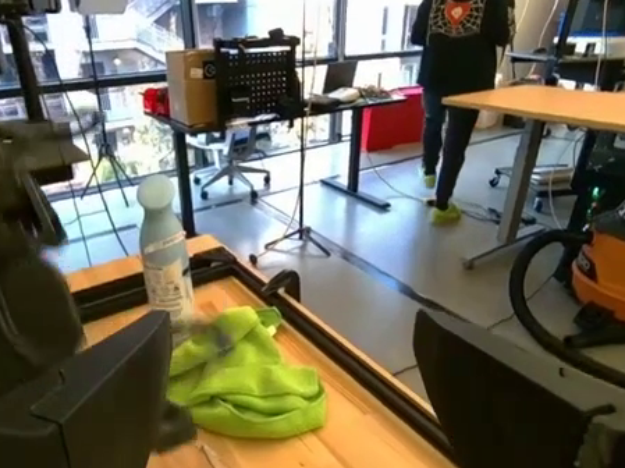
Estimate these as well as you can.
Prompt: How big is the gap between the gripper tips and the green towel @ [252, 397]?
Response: 428 mm.

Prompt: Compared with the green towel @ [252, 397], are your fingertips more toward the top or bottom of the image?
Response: Top.

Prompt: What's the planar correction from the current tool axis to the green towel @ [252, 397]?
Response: Left by 16 mm and down by 280 mm.

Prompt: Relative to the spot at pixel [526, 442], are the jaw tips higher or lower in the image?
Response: Higher.

